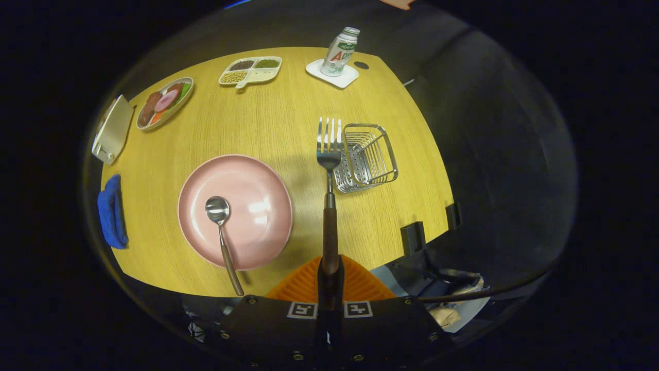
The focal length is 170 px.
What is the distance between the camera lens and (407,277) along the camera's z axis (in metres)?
1.24

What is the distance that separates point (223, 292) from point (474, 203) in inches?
35.45

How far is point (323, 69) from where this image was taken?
1.158 feet

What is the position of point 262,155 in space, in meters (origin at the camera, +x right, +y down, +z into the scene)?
(-0.133, -0.069, 0.282)

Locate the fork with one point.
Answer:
[329,170]

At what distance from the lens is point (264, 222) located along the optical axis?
25.4 cm

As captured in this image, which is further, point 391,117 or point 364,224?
point 391,117

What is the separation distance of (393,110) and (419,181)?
0.25 m

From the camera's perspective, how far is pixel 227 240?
224mm

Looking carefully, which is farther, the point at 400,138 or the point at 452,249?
the point at 452,249

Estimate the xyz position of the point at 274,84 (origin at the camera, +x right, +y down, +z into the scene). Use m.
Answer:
(-0.152, -0.303, 0.318)

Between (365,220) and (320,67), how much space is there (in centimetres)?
49.8

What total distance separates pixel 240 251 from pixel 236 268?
0.115 ft

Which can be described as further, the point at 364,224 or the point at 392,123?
the point at 392,123

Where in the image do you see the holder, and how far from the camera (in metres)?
(366, 159), 0.333 metres

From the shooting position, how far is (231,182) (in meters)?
0.24

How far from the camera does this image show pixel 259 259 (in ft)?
0.75

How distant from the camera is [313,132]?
12.67 inches

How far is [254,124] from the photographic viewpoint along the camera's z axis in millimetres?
286
